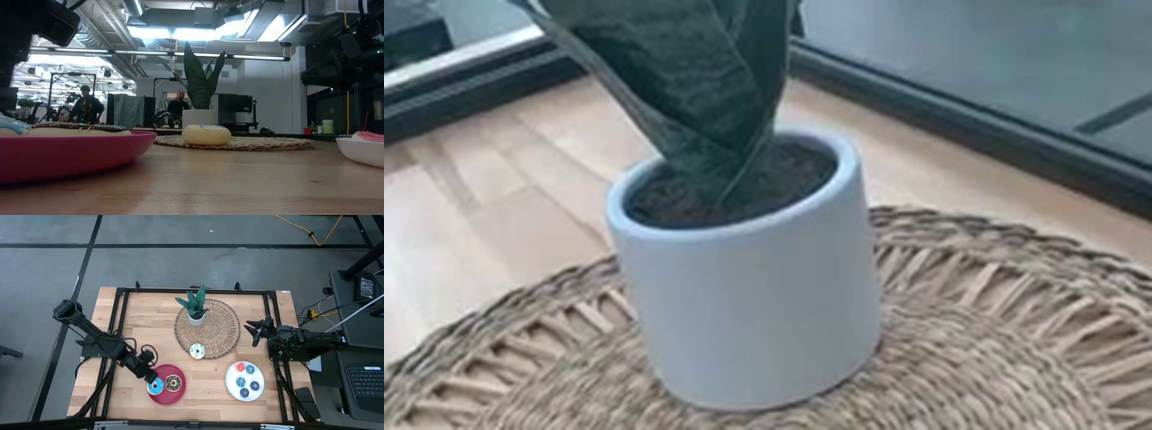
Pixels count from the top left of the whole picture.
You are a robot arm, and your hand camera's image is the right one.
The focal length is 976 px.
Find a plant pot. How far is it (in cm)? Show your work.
Location: (745, 268)
Edges: (634, 302), (871, 250)
Apparent span = sqrt((871 - 634)^2 + (302 - 250)^2) = 243 px
Real span: about 9.0 cm
Distance = focal length * real span / apparent span = 976 * 9.0 / 243 = 36.1 cm
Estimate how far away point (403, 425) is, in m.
0.401
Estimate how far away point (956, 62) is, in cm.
267.1
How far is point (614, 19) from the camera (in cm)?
28.5
